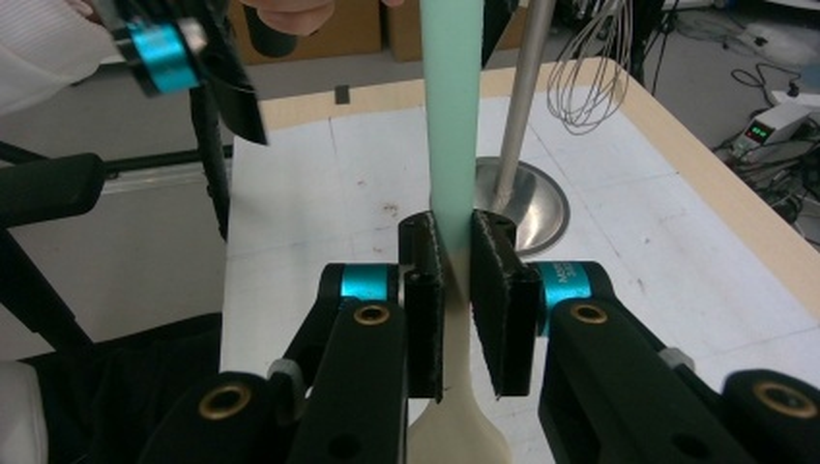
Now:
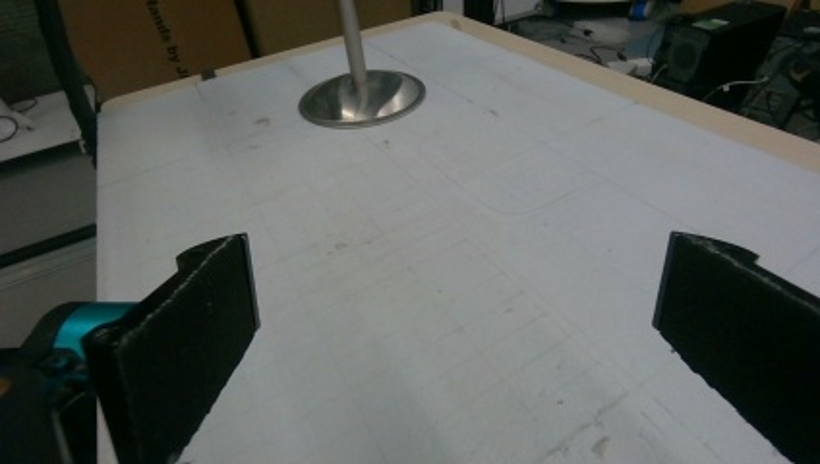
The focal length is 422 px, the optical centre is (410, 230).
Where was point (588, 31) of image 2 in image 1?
[762, 40]
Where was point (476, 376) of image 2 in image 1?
out of view
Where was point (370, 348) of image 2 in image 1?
out of view
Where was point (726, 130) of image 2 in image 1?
out of view
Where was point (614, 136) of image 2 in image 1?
hidden
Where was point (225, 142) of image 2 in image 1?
[350, 229]
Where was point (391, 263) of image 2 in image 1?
out of view
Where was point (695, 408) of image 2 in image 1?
out of view
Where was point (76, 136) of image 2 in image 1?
[199, 48]
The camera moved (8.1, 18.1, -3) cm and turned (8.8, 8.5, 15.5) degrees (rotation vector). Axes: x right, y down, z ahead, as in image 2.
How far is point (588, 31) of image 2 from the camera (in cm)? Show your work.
In image 1: (762, 40)
Lens distortion: small
Corrected for the turn = (762, 40) rotated by (-8.8, -8.5, -15.5) degrees = (606, 61)
Shift in y = 61 - 31 = 30 px
Pixels from centre = 61 - 230 = -169 px
Depth = (focal length * move down - pixels from centre * move ahead) / shift = (422 * 18.1 - (-169) * (-3)) / 30 = (7638.2 - 507) / 30 = 7131.2 / 30 = 237.7 cm
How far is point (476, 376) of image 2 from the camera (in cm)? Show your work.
In image 1: out of view, so can't triangulate
Estimated depth: about 22.3 cm
